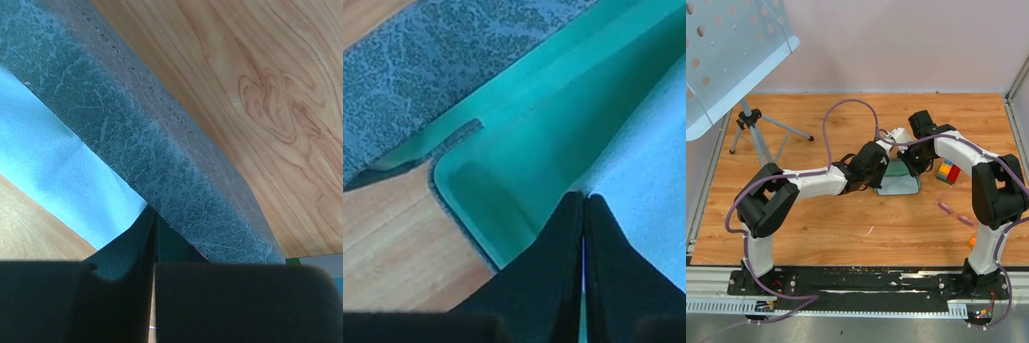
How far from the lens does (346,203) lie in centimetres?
18.3

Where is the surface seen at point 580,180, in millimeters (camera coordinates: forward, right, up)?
(170, 18, -2)

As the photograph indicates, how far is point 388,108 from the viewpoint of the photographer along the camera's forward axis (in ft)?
0.319

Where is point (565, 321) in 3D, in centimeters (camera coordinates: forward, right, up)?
(7.9, 0.6, -1.8)

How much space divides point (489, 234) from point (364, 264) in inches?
1.55

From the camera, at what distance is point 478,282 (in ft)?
0.610

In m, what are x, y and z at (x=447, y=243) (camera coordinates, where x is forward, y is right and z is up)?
(0.184, -0.018, -0.020)

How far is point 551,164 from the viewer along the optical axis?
6.98 inches

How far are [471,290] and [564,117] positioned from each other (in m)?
0.055

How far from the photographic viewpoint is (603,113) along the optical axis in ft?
0.575

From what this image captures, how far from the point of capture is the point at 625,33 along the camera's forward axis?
17.1 centimetres

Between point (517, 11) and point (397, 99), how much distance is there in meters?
0.022

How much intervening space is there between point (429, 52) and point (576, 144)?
86 mm

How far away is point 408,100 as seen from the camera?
0.318 ft

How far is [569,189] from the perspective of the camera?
6.35 inches

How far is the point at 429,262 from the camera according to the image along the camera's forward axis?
18.5 centimetres

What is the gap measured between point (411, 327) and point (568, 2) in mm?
69
